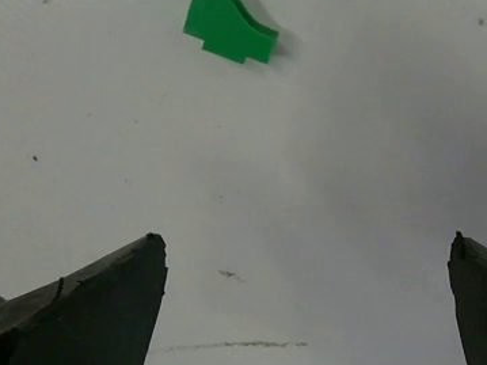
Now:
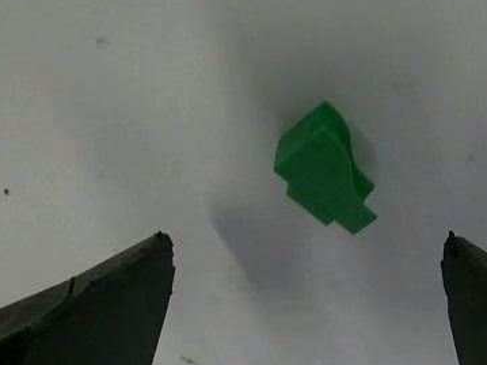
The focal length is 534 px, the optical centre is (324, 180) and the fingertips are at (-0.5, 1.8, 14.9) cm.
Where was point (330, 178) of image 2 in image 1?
[231, 25]
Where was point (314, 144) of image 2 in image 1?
out of view
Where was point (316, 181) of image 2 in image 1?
[222, 30]
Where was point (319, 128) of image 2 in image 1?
out of view
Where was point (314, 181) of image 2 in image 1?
[220, 31]
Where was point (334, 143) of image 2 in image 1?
out of view
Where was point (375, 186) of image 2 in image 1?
[280, 33]
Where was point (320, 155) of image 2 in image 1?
[215, 8]
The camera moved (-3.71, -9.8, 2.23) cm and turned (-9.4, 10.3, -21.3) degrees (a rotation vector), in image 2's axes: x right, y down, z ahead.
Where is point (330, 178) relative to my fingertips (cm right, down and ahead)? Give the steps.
In image 1: (231, 25)
Lens distortion: small
Without the rotation = (231, 25) rotated by (9.4, -10.3, 21.3) degrees = (208, -128)
Shift in y = -128 - 178 = -306 px
Pixels from centre = -128 - 180 = -308 px
Depth = (focal length × move down - pixels from centre × move ahead) / shift = (534 × (-9.8) - (-308) × 2.23) / (-306) = (-5233.2 - (-686.84)) / (-306) = -4546.36 / (-306) = 14.9 cm
Right of the camera = (x - centre x) × depth / focal length = (330 - 324) × 14.9 / 534 = 0.2 cm
Down from the camera = (y - centre y) × depth / focal length = (178 - 180) × 14.9 / 534 = -0.1 cm
Offset = (right, down, depth) - fingertips = (0.2, -0.1, 14.9) - (-0.5, 1.8, 14.9) = (0.7, -1.9, 0.0) cm
Would the fingertips close on that exact spot? maybe
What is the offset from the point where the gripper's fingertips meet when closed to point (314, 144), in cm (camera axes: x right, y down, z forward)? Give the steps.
In image 1: out of view, so can't triangulate
Depth ≈ 13.7 cm
Right of the camera = (x - centre x) × depth / focal length = (314 - 324) × 13.7 / 534 = -0.3 cm
Down from the camera = (y - centre y) × depth / focal length = (144 - 180) × 13.7 / 534 = -0.9 cm
Offset = (right, down, depth) - fingertips = (-0.3, -0.9, 13.7) - (-0.5, 1.8, 14.9) = (0.2, -2.7, -1.2) cm
Would the fingertips close on that exact spot? no
